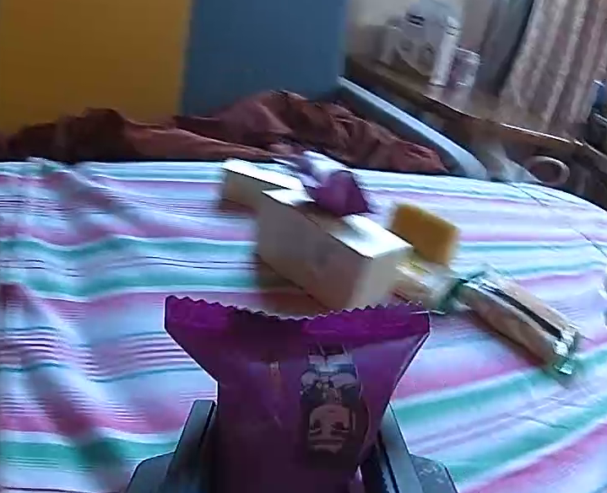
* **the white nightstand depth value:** not in the image
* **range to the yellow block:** 0.422 meters
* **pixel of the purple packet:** [301, 388]
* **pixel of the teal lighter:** not found
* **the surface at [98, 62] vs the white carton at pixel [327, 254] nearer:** the white carton at pixel [327, 254]
